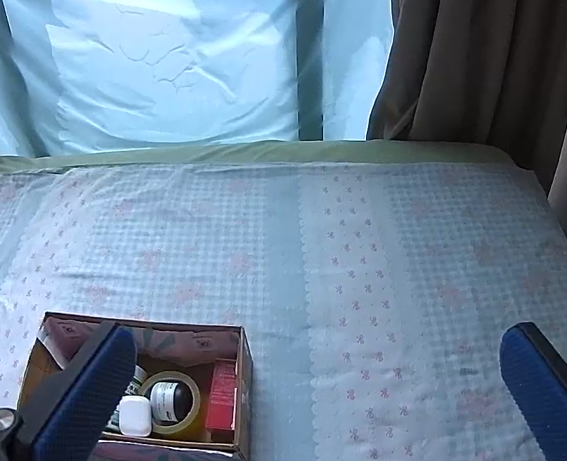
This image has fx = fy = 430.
**Taking the spot at x=135, y=324 as the closer one, how much farther is the spot at x=81, y=286?
A) 33.1 cm
B) 15.9 cm**
B)

**Looking at this photo, is the spot at x=124, y=72 or the spot at x=419, y=429 farther from where the picture was taken?
A) the spot at x=419, y=429
B) the spot at x=124, y=72**
B)

**Guess how far the spot at x=87, y=69 is from the lens.
A) 77.1 cm
B) 111.2 cm
C) 37.1 cm
D) 53.5 cm**
B)

**Nearer to camera: the spot at x=379, y=5, or the spot at x=523, y=395?
A) the spot at x=379, y=5
B) the spot at x=523, y=395**
B)

**Distance from the spot at x=87, y=69 to the spot at x=523, y=395?
A) 130.5 cm
B) 232.3 cm**
A)

**how far the spot at x=135, y=324 from the spot at x=81, y=286
A) 23.0 cm
B) 34.2 cm**
A)

